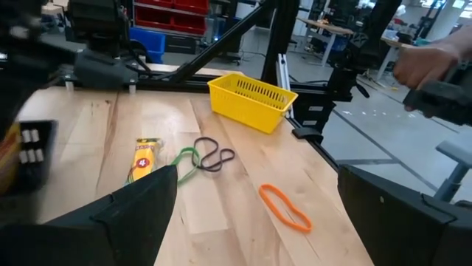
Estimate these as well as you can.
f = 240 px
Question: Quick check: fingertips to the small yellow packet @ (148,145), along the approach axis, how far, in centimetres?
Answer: The small yellow packet @ (148,145) is 17.7 cm ahead.

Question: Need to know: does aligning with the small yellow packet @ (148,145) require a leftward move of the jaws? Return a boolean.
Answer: true

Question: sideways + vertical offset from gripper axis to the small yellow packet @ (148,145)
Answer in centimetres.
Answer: Aligning the claw with the small yellow packet @ (148,145) in the gripper's frame takes 12.2 cm to the left and 5.8 cm down.

